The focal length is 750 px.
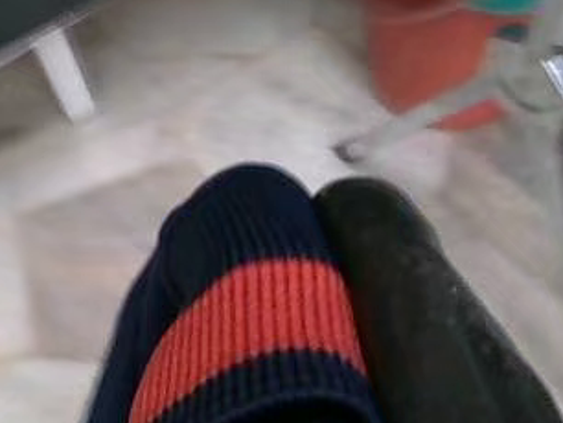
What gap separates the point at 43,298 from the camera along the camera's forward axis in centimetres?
78.0

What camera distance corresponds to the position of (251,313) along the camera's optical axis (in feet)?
0.20

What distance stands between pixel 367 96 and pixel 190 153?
21.6 cm

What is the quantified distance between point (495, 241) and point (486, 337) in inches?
29.72

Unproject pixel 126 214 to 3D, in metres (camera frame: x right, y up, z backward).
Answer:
(-0.174, -0.003, -0.826)

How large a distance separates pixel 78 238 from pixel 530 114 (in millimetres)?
499

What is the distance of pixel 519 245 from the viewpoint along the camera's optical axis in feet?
2.59

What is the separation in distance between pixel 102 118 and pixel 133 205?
136mm

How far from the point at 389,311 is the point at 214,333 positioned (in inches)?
0.59

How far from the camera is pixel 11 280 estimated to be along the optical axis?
79.2cm

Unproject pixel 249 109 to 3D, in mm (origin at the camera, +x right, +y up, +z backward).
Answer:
(-39, 121, -893)

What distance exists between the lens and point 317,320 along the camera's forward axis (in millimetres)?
61

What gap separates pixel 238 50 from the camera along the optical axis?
944 mm

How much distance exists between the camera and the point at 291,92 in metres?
0.90

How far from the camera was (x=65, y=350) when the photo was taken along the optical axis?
75.2 cm

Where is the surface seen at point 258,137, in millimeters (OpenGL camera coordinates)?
(-27, 86, -871)

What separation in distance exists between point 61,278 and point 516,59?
51.2cm

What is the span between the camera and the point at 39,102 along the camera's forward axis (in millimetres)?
920
